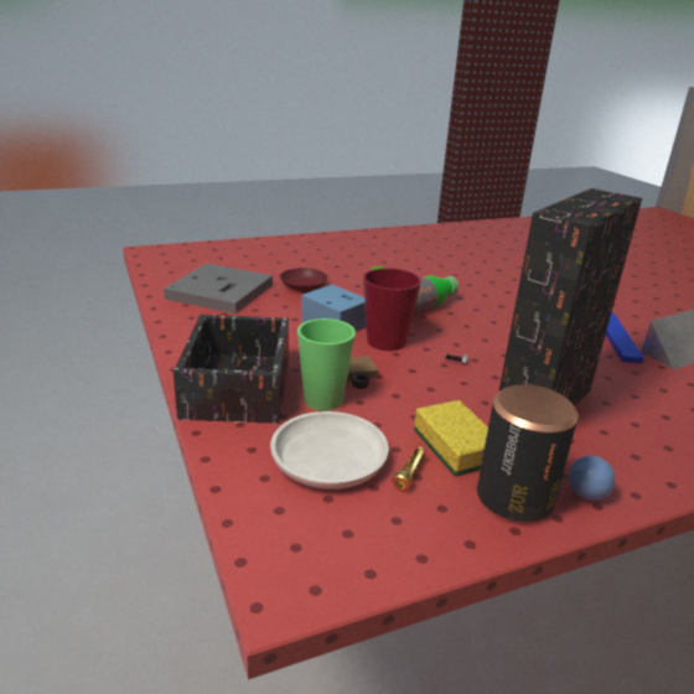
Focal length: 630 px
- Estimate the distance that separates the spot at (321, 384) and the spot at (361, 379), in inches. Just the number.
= 3.7
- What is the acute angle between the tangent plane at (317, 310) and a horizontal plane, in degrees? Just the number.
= 89
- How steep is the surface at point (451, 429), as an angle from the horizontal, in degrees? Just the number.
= 0
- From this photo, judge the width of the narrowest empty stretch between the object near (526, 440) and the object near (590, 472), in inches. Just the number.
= 0.7
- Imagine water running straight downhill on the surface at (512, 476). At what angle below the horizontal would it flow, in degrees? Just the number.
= 90
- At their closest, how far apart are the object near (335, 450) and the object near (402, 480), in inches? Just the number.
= 0.6
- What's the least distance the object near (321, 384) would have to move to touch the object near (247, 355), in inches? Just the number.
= 0.8
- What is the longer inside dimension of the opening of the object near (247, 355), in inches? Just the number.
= 5.1
